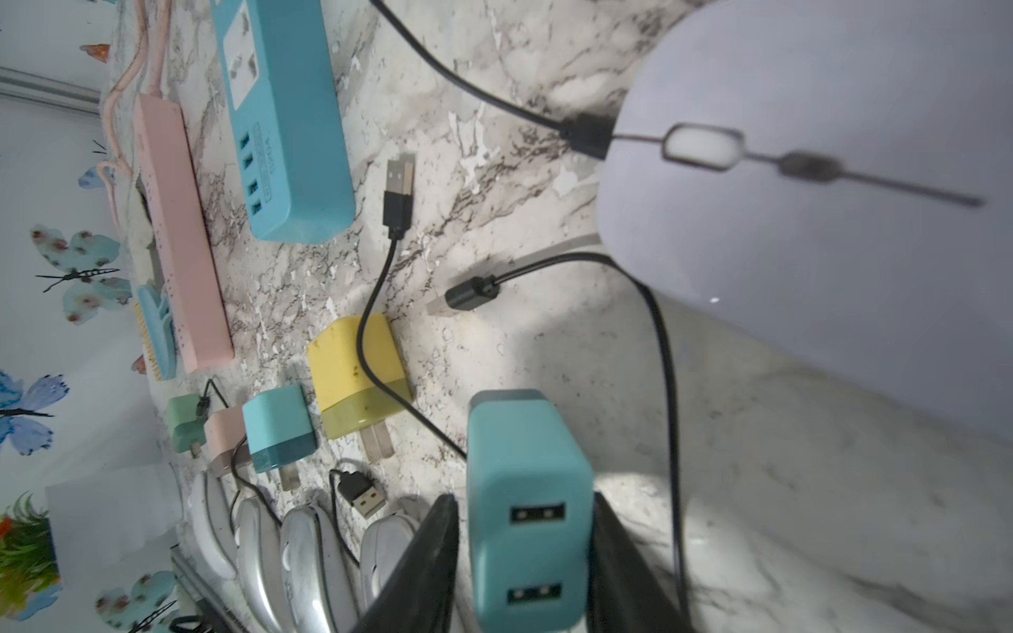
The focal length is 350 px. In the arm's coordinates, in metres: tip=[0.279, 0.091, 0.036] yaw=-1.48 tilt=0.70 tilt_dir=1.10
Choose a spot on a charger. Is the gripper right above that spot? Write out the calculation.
Charger: pixel (529, 469)
Where the gripper would land: (511, 516)
Error right in the picture ≈ 0.014 m
Error up in the picture ≈ 0.023 m
Picture right, in the arm's axes = (cos(yaw), sin(yaw)) = (cos(-1.48), sin(-1.48)) = (0.091, -0.996)
Picture up, in the arm's axes = (-sin(yaw), cos(yaw)) = (0.996, 0.091)
Move = error right · picture right + error up · picture up = 0.014 · (0.091, -0.996) + 0.023 · (0.996, 0.091) = (0.024, -0.012) m
New position = tip + move = (0.279, 0.091) + (0.024, -0.012) = (0.303, 0.079) m
Length of the move = √(0.024² + (-0.012)²) = 0.027 m
Lined up (within 0.02 m)? 0.027 ≥ 0.02, so no
